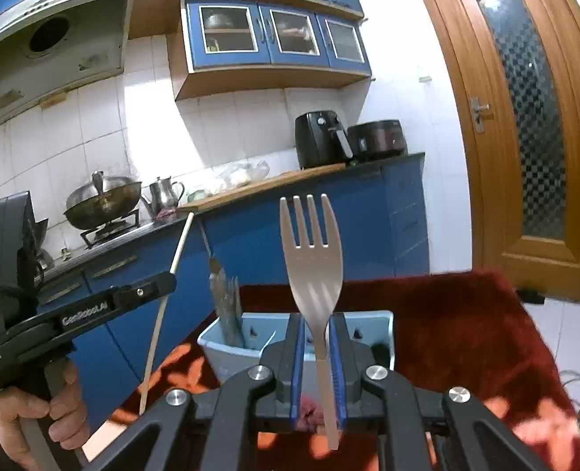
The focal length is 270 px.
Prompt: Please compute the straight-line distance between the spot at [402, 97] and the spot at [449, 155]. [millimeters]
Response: 435 mm

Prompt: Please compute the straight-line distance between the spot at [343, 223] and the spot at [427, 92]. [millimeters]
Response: 912 mm

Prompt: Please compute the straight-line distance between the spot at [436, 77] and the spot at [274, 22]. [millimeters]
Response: 870 mm

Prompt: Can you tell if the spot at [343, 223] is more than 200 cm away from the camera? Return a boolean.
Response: false

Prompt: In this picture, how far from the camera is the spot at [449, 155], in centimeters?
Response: 123 cm

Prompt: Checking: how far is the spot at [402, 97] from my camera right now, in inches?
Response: 52 in

